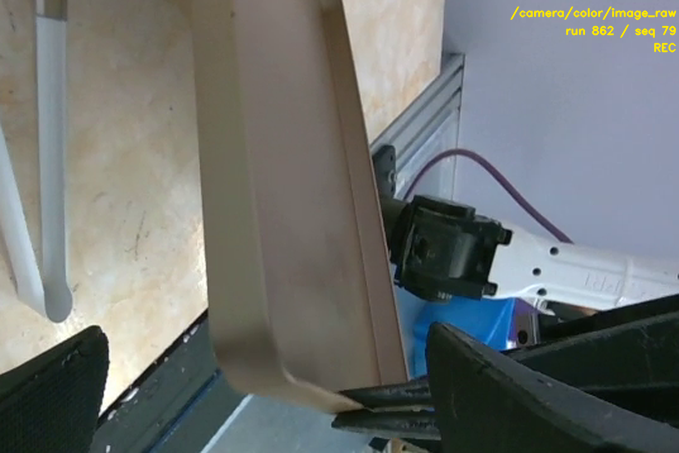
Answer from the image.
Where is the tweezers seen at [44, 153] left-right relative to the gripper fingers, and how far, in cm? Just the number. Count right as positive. -10.8
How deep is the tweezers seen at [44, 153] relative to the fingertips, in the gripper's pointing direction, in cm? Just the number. 13.1
